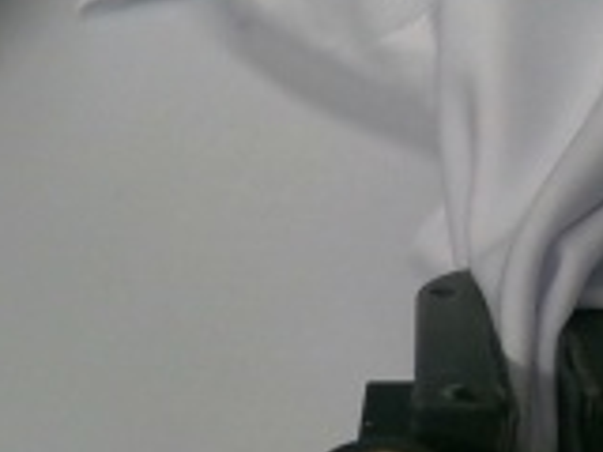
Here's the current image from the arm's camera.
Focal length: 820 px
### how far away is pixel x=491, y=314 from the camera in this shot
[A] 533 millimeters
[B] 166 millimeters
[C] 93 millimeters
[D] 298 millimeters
[C] 93 millimeters

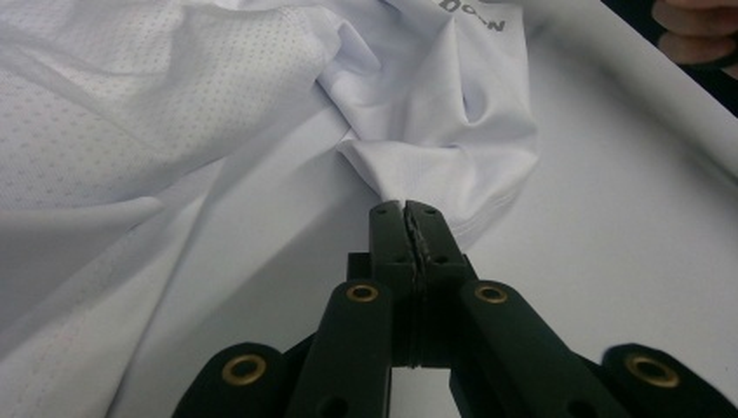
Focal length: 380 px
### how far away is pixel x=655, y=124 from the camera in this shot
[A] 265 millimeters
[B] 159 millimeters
[A] 265 millimeters

